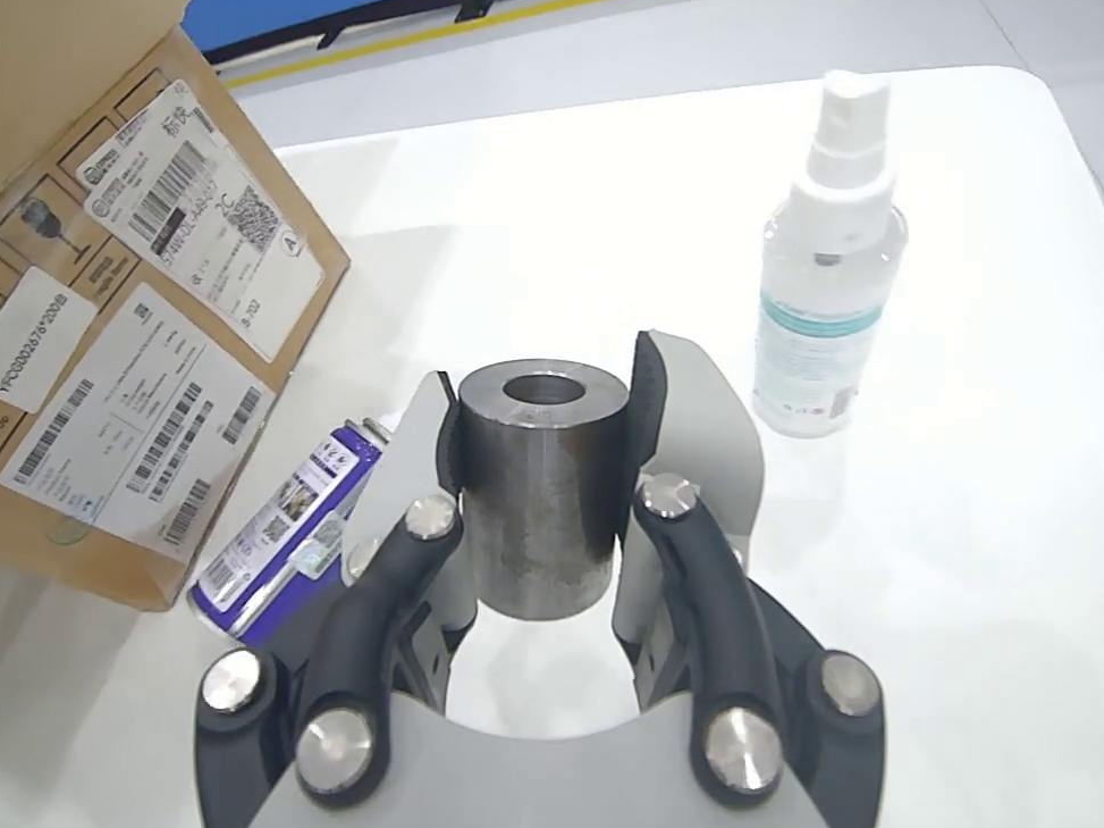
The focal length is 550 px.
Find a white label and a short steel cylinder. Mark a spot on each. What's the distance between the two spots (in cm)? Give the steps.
White label: at (170, 187), depth ~ 25.2 cm
Short steel cylinder: at (539, 425), depth ~ 10.0 cm
Offset across the image ~ 20.4 cm
Depth offset = 25.2 - 10.0 = 15.2 cm
Straight-line distance = sqrt(offset across the image**2 + depth offset**2) = sqrt(20.4**2 + 15.2**2) = 25.4 cm
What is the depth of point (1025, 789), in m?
0.150
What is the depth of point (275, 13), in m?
2.370
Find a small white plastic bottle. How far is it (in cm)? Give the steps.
Position in the image: (836, 241)
Edge pixels: (765, 233), (895, 275)
Apparent size = sqrt((895 - 765)**2 + (275 - 233)**2) = 137 px
Physical size ~ 3.9 cm
Distance from the camera = focal length * physical size / apparent size = 550 * 3.9 / 137 = 15.7 cm
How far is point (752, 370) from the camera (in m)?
0.250
